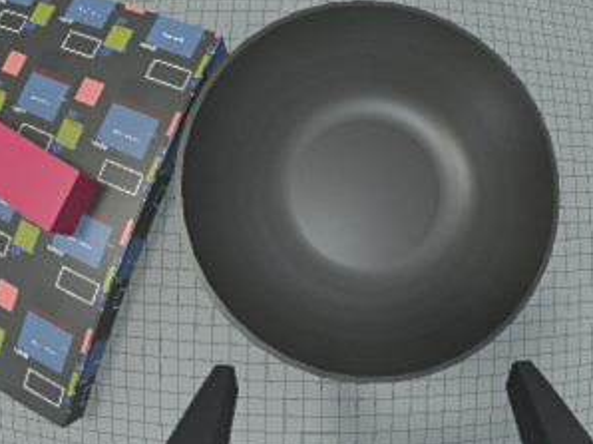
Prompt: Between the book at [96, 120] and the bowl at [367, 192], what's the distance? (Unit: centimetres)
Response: 14.0 centimetres

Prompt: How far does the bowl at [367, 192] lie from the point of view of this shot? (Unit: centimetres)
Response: 24.1 centimetres

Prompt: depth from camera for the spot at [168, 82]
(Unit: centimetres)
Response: 22.7 centimetres

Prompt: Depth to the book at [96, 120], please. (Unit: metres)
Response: 0.225 metres

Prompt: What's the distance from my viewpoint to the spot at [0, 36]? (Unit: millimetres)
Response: 231 millimetres

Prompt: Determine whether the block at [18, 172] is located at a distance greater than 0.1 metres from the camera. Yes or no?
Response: yes

